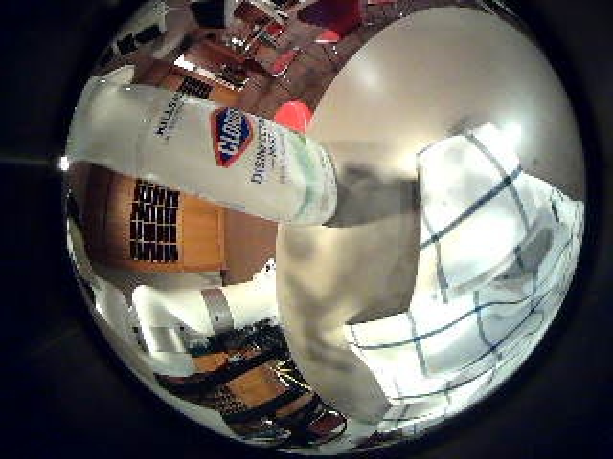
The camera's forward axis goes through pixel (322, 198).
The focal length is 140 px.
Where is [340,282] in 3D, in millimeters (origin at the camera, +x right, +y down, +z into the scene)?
(14, 94, 134)

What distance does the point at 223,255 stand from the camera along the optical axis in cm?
225.5

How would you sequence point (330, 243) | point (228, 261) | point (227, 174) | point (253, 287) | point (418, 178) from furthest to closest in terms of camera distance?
point (228, 261) → point (253, 287) → point (330, 243) → point (418, 178) → point (227, 174)

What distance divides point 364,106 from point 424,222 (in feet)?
0.458

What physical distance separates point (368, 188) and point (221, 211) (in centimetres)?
314.7

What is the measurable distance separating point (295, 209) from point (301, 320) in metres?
0.166

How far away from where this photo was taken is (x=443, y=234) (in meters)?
0.069

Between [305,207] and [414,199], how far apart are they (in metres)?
0.091

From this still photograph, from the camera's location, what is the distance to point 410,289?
0.095 metres

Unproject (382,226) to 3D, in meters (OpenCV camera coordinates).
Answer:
(0.049, 0.031, 0.122)

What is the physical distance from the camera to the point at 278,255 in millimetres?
194

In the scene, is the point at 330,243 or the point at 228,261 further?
the point at 228,261

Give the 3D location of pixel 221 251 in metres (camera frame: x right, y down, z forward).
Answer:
(-2.017, 1.154, 2.241)

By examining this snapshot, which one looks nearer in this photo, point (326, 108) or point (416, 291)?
point (416, 291)

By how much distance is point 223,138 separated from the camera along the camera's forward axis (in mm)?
62

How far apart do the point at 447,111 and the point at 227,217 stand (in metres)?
3.226

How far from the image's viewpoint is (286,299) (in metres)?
0.172

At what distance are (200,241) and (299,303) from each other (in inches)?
116.21

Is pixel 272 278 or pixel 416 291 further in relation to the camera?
pixel 272 278

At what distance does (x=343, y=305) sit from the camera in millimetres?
126

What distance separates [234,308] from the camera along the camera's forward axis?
0.627 ft

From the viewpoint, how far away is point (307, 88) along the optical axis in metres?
1.519

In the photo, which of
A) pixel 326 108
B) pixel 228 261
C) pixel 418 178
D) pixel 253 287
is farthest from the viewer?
pixel 228 261
